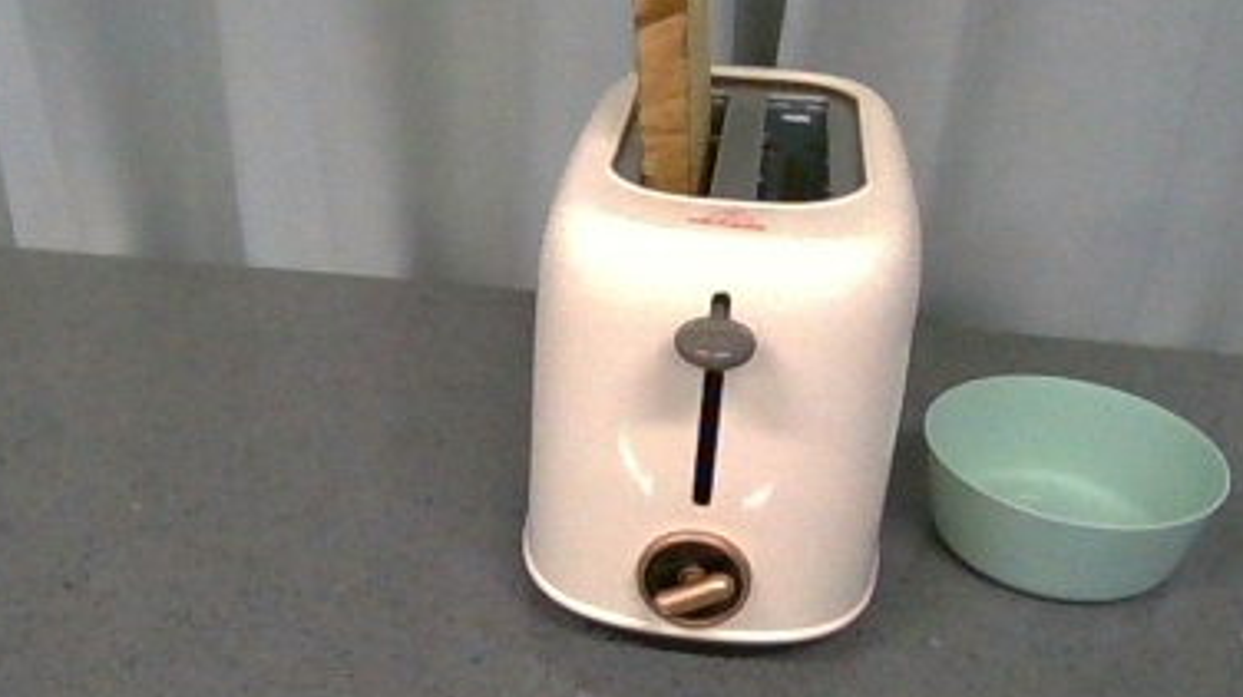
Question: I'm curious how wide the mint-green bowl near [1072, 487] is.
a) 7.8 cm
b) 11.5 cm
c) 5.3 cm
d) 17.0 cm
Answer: b)

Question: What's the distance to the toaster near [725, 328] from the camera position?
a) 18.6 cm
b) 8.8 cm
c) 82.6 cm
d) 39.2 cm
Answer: d)

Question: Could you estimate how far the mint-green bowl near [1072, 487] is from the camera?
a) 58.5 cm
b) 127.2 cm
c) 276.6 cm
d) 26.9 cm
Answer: a)

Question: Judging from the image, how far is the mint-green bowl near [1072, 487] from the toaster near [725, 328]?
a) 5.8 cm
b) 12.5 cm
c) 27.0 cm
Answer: c)

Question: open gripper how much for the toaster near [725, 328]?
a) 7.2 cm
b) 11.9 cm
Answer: b)

